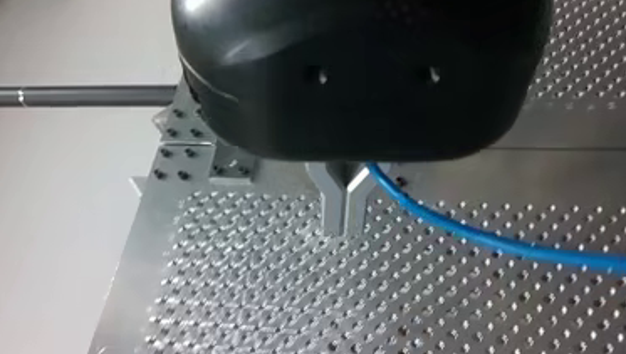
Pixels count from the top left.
distance from camera to point (x=118, y=126), in mm? Just the number.

1665

What's the z-distance of point (x=613, y=51) from the camera, in mm? Just the number.

572

For this image, determine the depth of point (x=197, y=275). Answer in mm. Just the number.

501

Compare the depth of point (x=599, y=292) and point (x=316, y=208); which is closer to the camera?

point (x=599, y=292)

